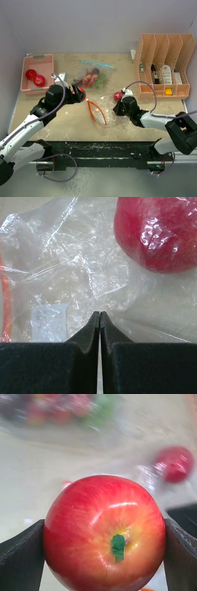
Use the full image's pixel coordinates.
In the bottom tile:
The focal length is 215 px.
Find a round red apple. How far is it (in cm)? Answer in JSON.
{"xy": [104, 535], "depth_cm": 10.7}
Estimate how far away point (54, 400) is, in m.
0.291
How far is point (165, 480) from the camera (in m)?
0.393
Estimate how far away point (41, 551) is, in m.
0.121
